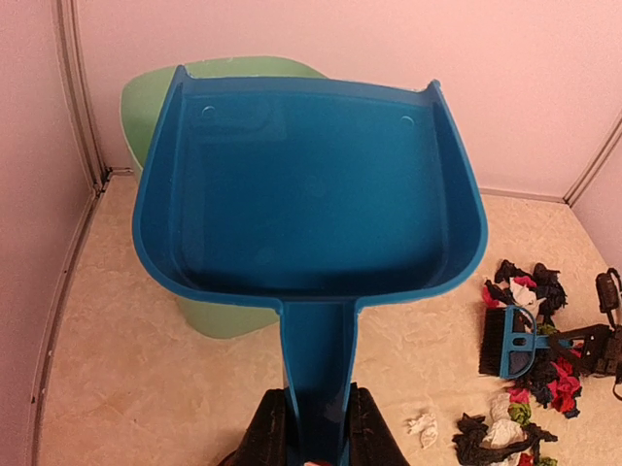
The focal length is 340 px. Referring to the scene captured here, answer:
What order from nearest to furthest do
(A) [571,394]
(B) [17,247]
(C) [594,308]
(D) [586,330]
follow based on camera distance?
(B) [17,247] < (D) [586,330] < (A) [571,394] < (C) [594,308]

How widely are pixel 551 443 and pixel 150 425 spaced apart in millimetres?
534

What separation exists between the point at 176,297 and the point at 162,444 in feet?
0.591

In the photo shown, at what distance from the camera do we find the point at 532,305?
1.621 feet

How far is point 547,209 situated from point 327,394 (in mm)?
890

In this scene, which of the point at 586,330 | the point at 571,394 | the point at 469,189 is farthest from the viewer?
the point at 571,394

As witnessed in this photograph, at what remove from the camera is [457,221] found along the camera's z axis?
0.121 meters

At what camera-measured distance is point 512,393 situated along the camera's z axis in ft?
1.285

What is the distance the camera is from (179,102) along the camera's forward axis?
4.93 inches

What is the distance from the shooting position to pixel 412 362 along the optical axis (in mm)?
417

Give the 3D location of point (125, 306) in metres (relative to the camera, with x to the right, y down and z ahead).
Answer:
(-0.244, 0.095, 0.398)

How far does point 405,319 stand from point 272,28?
0.457 m

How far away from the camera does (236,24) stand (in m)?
0.419

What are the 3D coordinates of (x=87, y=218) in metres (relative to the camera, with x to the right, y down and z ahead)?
(-0.384, -0.025, 0.503)

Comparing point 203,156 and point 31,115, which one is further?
point 31,115

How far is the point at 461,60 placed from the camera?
0.497 metres

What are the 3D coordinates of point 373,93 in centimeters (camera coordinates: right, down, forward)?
(2.7, -6.0, 13.9)

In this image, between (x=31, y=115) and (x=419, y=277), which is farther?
(x=31, y=115)

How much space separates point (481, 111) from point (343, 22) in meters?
0.323

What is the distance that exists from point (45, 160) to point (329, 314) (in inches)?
19.58

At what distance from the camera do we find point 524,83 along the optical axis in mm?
534

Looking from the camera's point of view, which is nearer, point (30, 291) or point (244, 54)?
point (30, 291)

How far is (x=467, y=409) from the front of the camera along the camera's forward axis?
0.378 m
